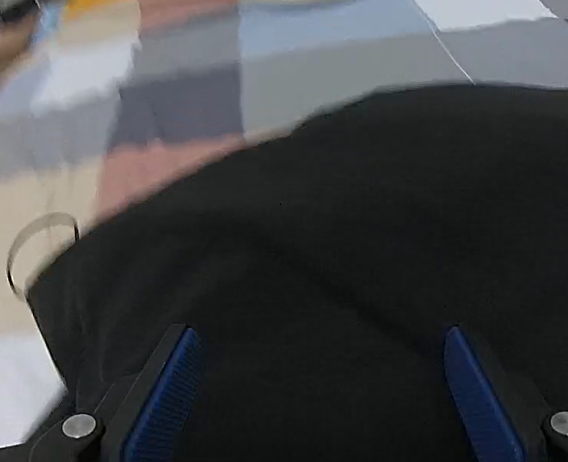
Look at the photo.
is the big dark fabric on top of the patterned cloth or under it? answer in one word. on
Straight-line distance, the checkered quilt @ x=486, y=32 to the large black garment @ x=409, y=224? Roughly 0.519 metres.
I'd like the distance from the camera to the large black garment @ x=409, y=224. Depth: 0.136 metres.
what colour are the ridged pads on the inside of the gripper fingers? the ridged pads are blue.
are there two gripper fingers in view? yes, there are two
Distance of point x=513, y=239 from the lens? 0.129 metres.
In terms of distance from the camera, does the checkered quilt @ x=486, y=32 exceed point x=329, y=206? Write 1 for yes and 0 for no. 1
